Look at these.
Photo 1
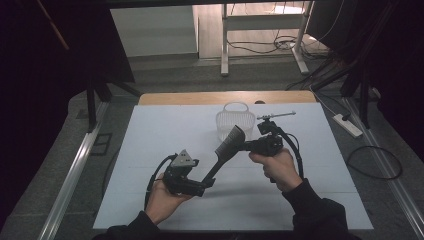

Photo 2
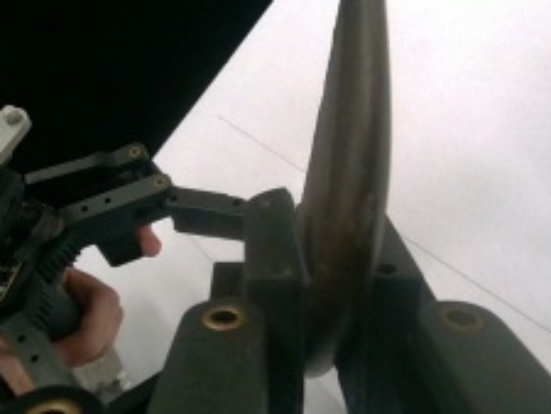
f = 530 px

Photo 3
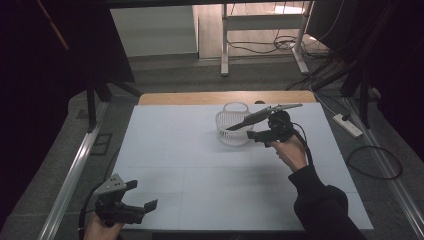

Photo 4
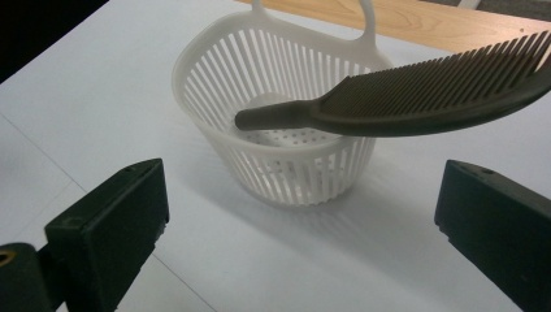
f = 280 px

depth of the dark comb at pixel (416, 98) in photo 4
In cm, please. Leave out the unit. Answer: 11.4
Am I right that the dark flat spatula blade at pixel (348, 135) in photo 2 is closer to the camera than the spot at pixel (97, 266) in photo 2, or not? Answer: yes
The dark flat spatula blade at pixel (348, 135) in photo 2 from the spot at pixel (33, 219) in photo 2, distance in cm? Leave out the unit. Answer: 18.6
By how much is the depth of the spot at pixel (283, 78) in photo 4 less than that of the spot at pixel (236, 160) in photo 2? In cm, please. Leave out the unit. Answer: 19.2
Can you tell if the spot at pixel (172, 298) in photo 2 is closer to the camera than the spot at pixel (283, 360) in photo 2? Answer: no
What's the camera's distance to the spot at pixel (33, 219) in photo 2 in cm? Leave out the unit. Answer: 21.8
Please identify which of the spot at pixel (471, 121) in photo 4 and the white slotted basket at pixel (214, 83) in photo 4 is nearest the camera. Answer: spot at pixel (471, 121) in photo 4
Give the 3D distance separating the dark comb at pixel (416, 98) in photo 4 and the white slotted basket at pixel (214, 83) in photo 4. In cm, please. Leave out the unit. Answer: 15.8
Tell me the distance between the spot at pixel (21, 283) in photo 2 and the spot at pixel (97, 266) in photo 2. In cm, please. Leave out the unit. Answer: 29.3
